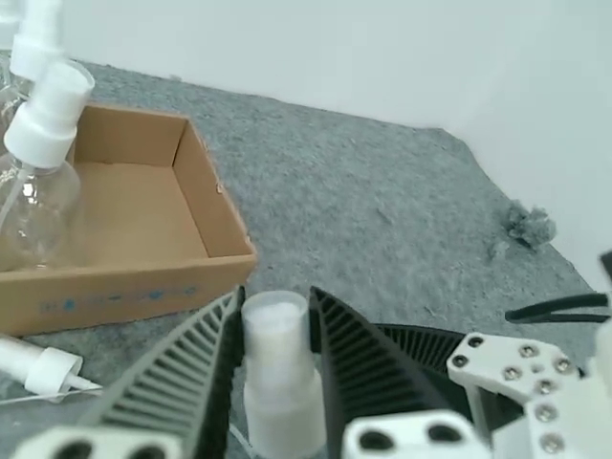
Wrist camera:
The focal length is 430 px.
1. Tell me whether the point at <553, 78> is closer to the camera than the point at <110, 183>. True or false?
false
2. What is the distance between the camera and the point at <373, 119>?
26.9 inches
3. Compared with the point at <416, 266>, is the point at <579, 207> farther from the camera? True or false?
true
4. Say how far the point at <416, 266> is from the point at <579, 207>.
13.7 inches
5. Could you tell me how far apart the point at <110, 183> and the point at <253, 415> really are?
10.8 inches
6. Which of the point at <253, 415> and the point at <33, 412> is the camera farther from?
the point at <33, 412>
